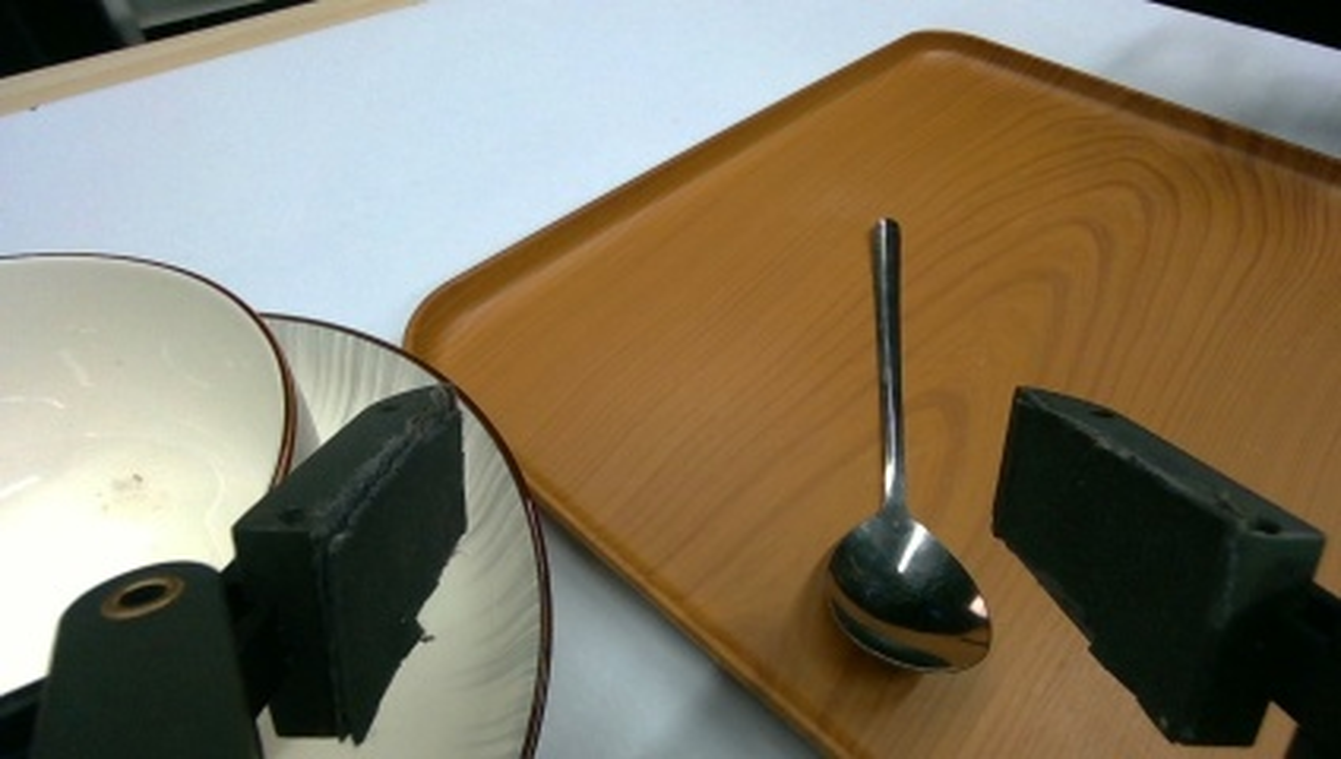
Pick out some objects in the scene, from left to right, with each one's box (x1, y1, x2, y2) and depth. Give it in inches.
white bowl: [0, 256, 294, 693], 5.6 in
white bowl: [259, 316, 550, 759], 5.4 in
brown wooden tray: [405, 32, 1341, 756], 8.7 in
metal spoon: [829, 218, 990, 670], 6.0 in

